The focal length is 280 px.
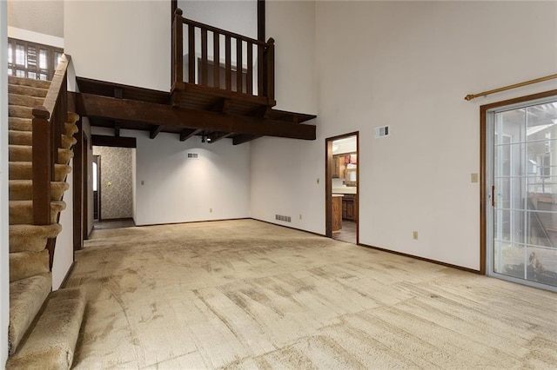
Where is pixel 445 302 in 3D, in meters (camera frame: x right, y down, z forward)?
(1.56, 1.10, 2.63)

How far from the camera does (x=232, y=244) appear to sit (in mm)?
5262

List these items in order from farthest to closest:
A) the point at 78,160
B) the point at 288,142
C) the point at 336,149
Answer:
1. the point at 336,149
2. the point at 288,142
3. the point at 78,160

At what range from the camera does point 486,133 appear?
133 inches

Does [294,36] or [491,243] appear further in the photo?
[294,36]

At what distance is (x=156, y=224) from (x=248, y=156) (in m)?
3.49

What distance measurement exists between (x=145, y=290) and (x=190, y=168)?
584 centimetres

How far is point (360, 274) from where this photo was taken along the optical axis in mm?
3482

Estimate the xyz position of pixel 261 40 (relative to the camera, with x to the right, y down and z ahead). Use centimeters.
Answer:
(-33, -280, 546)

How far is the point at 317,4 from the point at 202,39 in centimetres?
299

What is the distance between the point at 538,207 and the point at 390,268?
1.72 metres

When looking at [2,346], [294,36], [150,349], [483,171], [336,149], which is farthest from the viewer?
[336,149]

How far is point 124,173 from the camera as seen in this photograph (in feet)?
31.1

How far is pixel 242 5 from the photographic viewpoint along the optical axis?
7289mm

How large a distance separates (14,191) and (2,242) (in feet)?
4.47

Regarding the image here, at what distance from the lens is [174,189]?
322 inches

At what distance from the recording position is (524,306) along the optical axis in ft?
8.40

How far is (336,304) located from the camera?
8.50ft

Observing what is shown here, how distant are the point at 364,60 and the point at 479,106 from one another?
217 centimetres

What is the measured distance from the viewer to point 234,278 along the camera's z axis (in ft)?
11.0

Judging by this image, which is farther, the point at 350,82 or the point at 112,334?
the point at 350,82

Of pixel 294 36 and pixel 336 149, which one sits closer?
pixel 294 36

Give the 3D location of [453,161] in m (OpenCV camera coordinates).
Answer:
(2.30, -0.31, 3.70)
